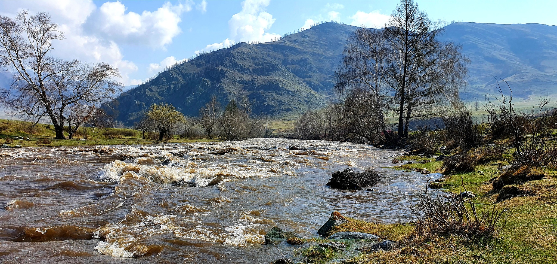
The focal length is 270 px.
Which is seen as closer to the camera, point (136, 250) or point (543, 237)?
point (543, 237)

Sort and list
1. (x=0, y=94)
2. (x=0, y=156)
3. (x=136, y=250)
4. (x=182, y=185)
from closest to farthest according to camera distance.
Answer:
(x=136, y=250), (x=182, y=185), (x=0, y=156), (x=0, y=94)

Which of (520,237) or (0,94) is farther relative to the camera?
(0,94)

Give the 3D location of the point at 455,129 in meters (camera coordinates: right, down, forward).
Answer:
(10.56, -0.15, 15.81)

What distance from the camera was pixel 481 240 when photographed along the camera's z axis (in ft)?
11.1

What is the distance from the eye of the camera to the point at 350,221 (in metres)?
5.87

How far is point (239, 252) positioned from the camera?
15.9ft

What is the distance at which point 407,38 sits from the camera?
2398 cm

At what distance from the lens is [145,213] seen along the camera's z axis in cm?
712

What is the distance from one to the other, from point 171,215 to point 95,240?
187 cm

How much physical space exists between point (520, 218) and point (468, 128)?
37.1ft

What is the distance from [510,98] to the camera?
6.56 meters

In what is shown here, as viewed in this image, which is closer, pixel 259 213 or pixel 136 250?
pixel 136 250

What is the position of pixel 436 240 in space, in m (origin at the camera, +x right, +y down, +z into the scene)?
(2.08, 1.42, 3.51)

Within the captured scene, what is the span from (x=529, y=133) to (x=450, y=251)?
1278 cm

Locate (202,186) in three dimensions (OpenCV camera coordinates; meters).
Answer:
(-3.10, 2.22, 10.89)

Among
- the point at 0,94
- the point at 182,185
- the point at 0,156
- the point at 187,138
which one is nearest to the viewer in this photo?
the point at 182,185

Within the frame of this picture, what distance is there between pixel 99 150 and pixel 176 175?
47.4 feet

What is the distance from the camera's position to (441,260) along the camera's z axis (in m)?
3.06

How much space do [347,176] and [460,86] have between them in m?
25.0

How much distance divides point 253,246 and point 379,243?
7.66 ft

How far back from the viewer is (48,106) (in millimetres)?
27547

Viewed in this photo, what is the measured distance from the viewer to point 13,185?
384 inches
